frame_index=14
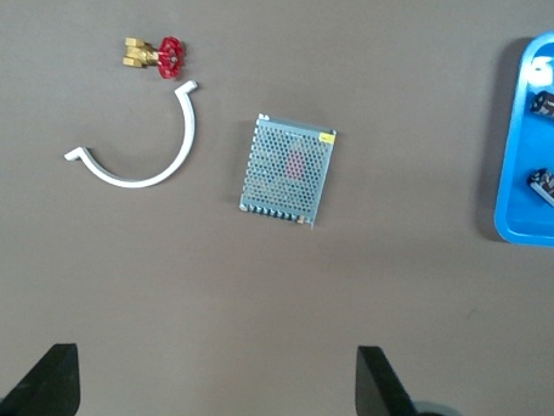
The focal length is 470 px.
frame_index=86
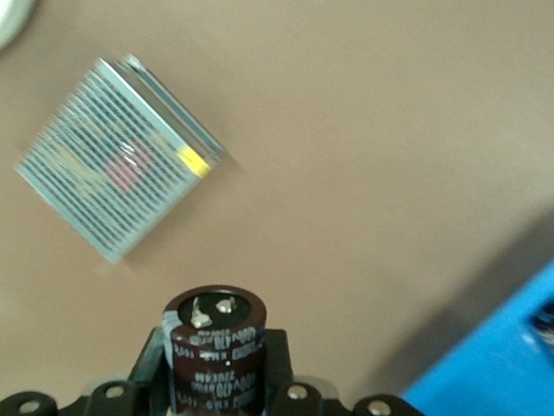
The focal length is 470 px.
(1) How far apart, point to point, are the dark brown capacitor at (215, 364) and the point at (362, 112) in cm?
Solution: Roughly 24.2 cm in a straight line.
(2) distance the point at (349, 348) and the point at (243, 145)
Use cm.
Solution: They're about 18.2 cm apart.
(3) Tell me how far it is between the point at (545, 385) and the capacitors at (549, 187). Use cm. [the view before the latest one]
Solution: ~29.5 cm
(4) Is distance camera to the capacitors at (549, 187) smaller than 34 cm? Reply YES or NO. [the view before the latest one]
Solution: NO
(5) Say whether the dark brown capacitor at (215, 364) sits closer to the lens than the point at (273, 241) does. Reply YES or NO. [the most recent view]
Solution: YES
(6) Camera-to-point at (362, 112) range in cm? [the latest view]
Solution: The point at (362, 112) sits about 32.9 cm away.
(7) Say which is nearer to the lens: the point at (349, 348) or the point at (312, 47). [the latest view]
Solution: The nearer one is the point at (312, 47).
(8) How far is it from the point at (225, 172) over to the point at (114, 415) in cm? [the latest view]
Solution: Just about 25.7 cm.
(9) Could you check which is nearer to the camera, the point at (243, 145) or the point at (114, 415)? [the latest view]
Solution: The point at (114, 415) is closer.
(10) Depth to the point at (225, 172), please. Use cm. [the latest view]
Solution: I'd say 35.2 cm.
